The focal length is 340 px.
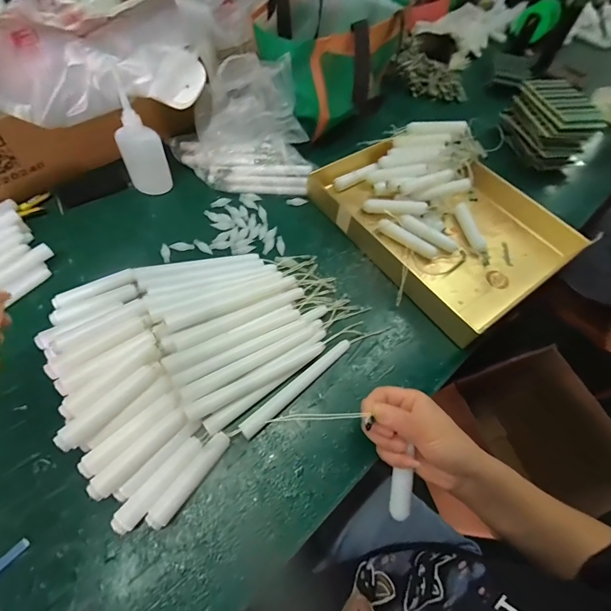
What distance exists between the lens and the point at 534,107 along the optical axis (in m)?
0.559

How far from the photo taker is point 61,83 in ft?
1.198

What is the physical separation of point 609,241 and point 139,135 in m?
0.921

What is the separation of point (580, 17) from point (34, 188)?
110.2cm

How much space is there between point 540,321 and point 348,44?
0.987 metres

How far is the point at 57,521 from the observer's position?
0.298 m

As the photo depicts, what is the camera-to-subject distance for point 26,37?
0.365m

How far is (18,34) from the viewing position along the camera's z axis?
0.366 meters

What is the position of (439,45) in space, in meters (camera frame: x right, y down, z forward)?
(0.302, -0.587, 0.773)

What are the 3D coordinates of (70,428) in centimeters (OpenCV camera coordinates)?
(-19.3, 10.1, 28.2)

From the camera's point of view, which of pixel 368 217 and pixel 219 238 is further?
pixel 368 217

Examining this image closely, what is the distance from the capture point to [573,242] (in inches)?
19.01

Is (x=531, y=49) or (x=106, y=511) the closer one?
(x=106, y=511)

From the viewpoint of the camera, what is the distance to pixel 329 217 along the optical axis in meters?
0.500

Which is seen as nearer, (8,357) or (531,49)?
(8,357)

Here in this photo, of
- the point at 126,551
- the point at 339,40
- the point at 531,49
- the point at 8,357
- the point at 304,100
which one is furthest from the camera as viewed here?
the point at 531,49

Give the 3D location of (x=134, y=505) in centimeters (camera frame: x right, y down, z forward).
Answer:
(-14.7, 17.2, 29.5)

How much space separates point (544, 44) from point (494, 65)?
0.489 ft

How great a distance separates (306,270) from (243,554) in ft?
1.010

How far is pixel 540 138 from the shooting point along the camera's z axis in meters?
0.556

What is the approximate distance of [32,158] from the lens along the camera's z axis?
44.4cm

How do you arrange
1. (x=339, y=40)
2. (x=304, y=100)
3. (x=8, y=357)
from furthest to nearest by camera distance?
(x=304, y=100) → (x=339, y=40) → (x=8, y=357)

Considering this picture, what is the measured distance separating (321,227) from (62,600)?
1.526ft
